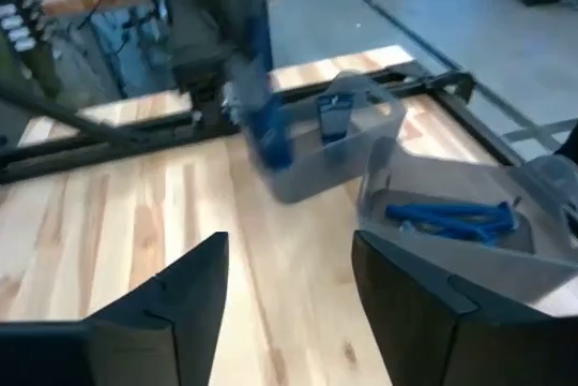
Lateral offset direction of the grey bin near <521, 267> relative to the TCP: left or right? Tell me briefly. Right, judging by the image.
The grey bin near <521, 267> relative to the end effector axis, up/down, as seen from the wrist camera, in m? Answer in a sentence. Go 0.108 m down.
